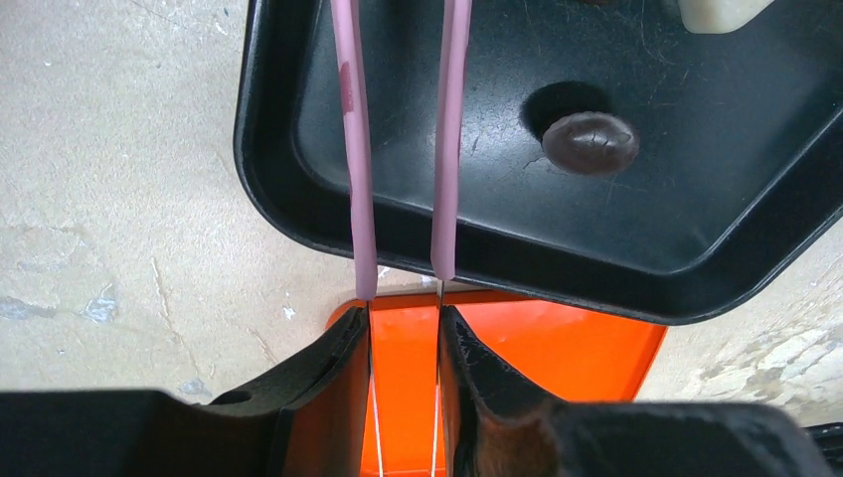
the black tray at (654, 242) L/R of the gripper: right
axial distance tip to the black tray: 6 cm
